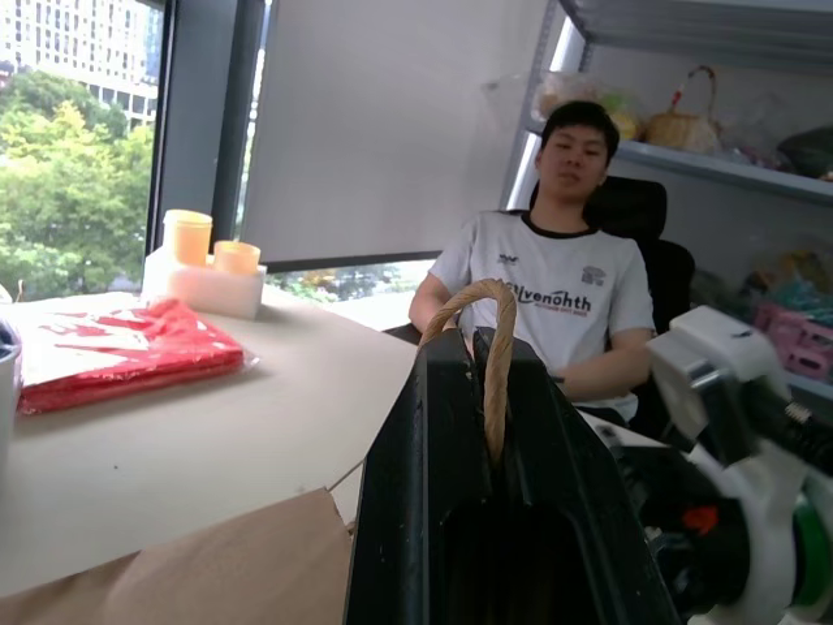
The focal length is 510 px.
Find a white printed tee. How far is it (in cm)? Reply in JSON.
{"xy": [579, 285], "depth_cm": 106.1}
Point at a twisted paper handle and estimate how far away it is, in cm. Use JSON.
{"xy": [496, 289], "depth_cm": 7.9}
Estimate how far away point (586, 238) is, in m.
1.09
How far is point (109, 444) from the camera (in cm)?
39.1
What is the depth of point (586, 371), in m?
0.96
